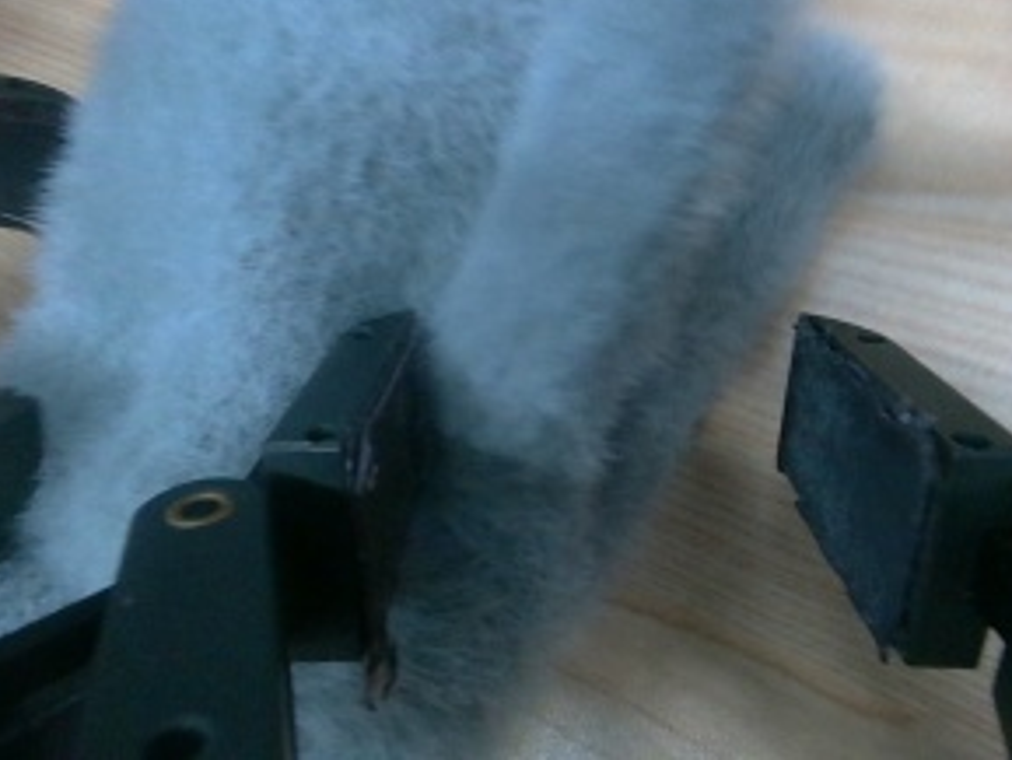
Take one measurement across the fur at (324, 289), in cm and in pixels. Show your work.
True span ≈ 10.1 cm
Edges: (66, 153), (670, 472)
Span in pixels = √((670 - 66)² + (472 - 153)²) = 683 px
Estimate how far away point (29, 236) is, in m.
0.191
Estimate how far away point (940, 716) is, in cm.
10.9
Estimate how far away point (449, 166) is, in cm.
9.2
